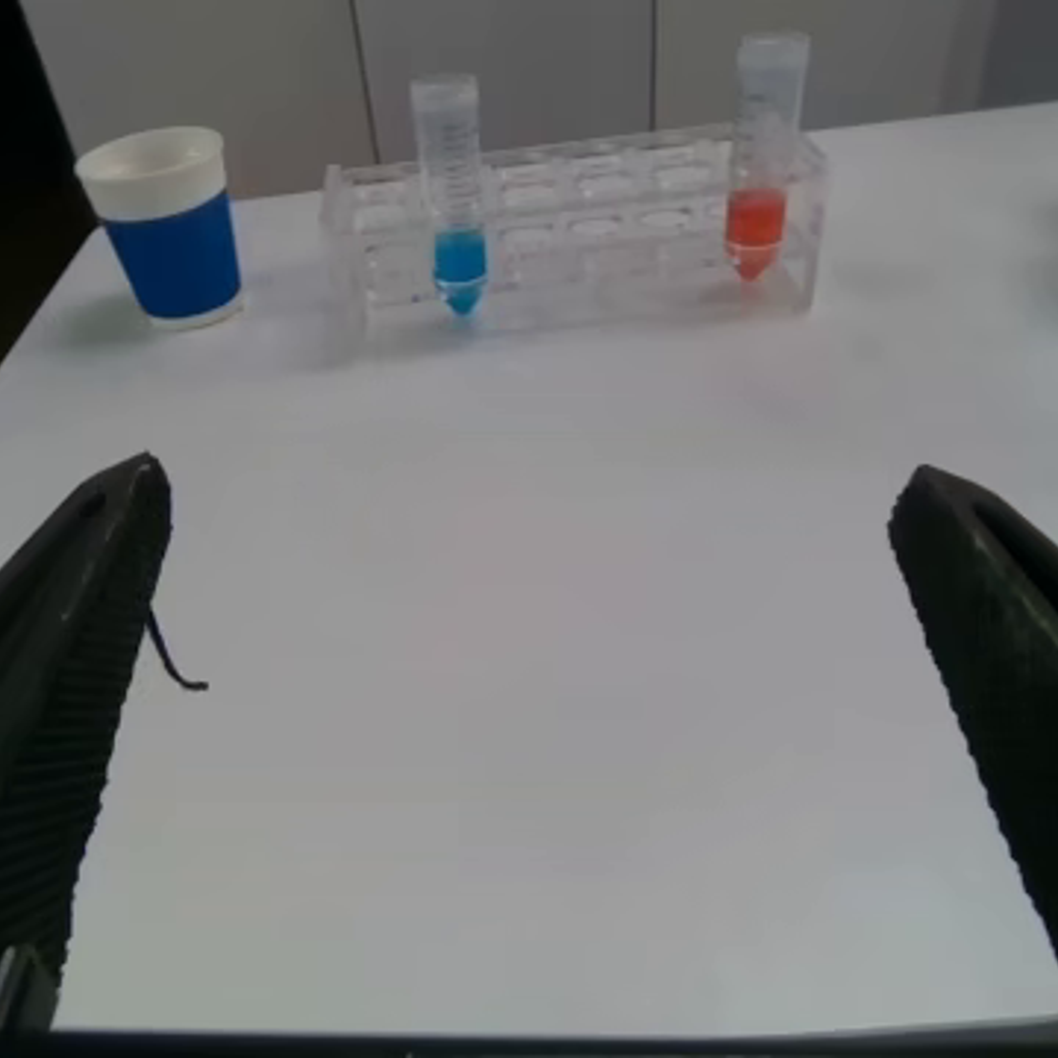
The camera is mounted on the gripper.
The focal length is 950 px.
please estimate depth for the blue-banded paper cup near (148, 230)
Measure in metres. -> 0.492 m
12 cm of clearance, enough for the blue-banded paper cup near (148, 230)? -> Yes
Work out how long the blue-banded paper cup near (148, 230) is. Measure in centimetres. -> 10.8 cm
